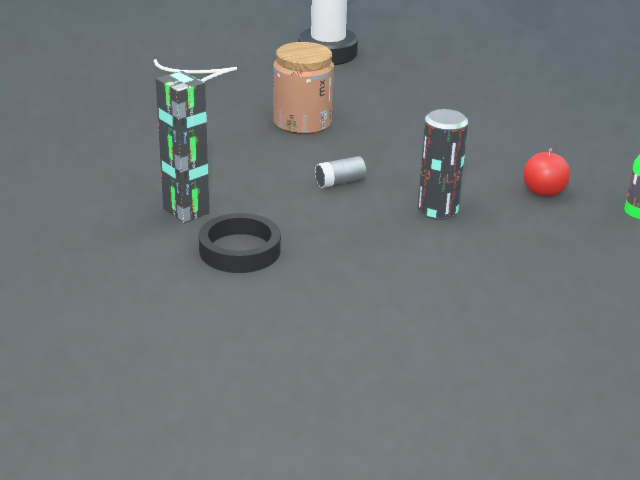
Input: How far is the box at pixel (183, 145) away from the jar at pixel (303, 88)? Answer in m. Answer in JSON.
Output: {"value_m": 0.29}
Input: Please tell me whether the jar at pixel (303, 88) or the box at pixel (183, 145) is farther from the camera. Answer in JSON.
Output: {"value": "jar"}
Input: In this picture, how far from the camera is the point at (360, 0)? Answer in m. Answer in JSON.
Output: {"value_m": 2.06}
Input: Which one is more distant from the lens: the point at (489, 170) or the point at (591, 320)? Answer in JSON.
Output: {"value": "point at (489, 170)"}
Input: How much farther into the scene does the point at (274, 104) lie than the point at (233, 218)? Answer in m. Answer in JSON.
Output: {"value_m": 0.26}
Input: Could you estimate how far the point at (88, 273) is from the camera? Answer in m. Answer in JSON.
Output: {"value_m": 1.21}
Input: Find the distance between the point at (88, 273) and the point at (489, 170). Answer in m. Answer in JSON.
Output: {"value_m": 0.58}
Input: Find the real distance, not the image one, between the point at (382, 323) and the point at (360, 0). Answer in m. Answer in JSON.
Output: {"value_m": 1.07}
